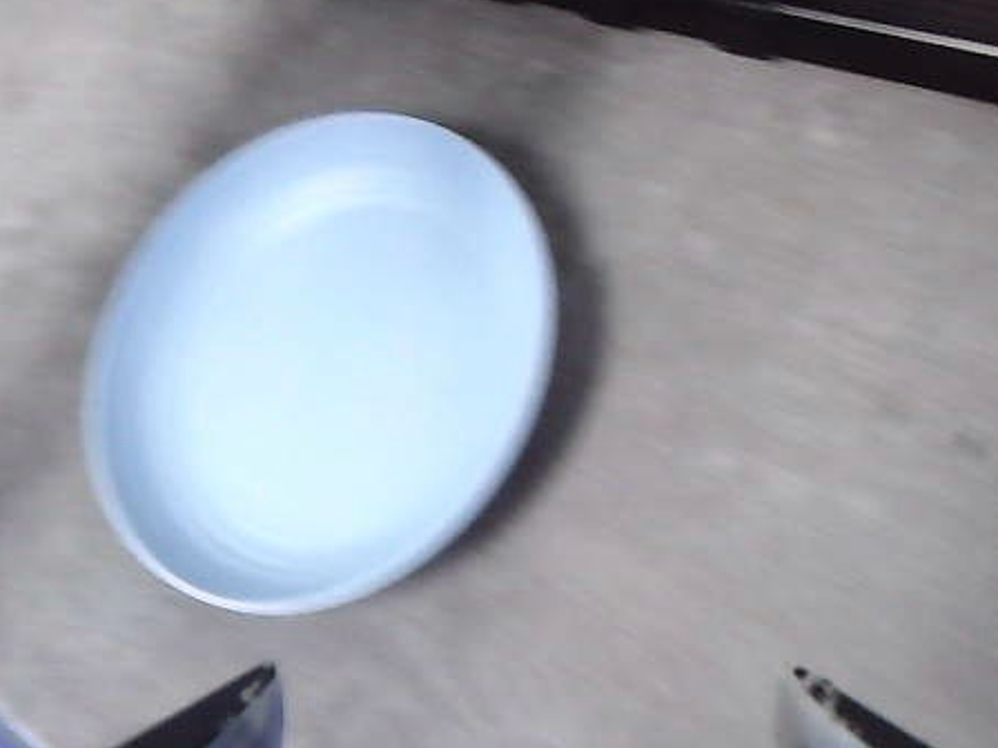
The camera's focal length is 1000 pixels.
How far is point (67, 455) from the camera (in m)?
0.439
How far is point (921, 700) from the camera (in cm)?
29.0
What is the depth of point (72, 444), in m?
0.441
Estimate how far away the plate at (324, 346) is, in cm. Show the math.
Actual size ≈ 19.7 cm
Edge pixels: (202, 597), (437, 128)
Apparent size = sqrt((437 - 202)^2 + (597 - 128)^2) = 525 px
Distance from the camera = focal length * actual size / apparent size = 1000 * 19.7 / 525 = 37.5 cm
